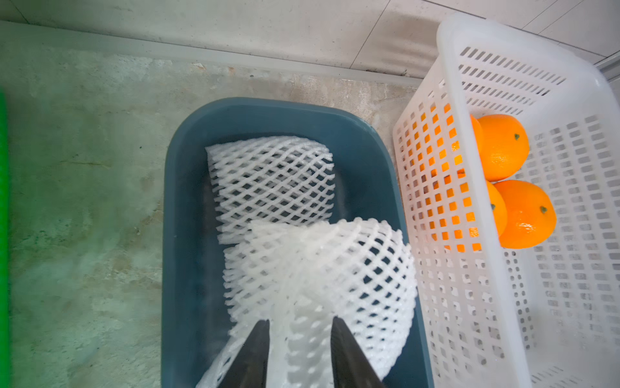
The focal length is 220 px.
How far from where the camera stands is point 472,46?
191 millimetres

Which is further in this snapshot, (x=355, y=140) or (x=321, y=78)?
(x=321, y=78)

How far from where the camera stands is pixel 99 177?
0.545 feet

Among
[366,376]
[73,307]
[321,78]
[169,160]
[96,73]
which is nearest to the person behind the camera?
[366,376]

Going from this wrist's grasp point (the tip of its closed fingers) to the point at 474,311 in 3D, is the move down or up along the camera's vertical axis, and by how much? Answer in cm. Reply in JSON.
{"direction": "down", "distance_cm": 2.8}

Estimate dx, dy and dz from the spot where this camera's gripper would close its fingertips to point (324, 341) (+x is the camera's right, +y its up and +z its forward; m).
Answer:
(0.011, -0.015, 0.012)

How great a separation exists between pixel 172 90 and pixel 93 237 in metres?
0.129

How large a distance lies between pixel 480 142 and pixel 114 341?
35.9 centimetres

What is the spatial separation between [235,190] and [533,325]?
14.63 inches

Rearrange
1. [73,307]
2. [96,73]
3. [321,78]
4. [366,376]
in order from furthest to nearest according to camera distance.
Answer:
[321,78], [96,73], [73,307], [366,376]

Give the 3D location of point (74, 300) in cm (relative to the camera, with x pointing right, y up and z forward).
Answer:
(-15.6, -6.4, 14.7)

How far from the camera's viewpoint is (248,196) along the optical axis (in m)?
0.166

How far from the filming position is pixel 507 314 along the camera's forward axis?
13.1cm

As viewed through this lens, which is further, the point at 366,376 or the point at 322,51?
the point at 322,51

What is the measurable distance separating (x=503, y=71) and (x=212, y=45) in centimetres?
30.5

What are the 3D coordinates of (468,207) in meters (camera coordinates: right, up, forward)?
(0.122, -0.004, 0.159)

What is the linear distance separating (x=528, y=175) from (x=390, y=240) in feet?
1.048

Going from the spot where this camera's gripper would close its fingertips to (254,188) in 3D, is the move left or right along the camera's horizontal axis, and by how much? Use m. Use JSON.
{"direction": "left", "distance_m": 0.036}

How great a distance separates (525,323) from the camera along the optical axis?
10.01 inches

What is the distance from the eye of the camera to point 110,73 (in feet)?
0.600

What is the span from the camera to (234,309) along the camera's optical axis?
0.144m

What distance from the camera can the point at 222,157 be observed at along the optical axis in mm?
161

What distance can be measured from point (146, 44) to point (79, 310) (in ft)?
0.706

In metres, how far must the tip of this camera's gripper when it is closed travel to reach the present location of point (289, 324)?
0.019

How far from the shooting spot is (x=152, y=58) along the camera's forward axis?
0.197m

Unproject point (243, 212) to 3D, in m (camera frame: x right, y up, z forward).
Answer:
(-0.045, -0.008, 0.165)

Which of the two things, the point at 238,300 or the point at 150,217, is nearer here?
the point at 238,300
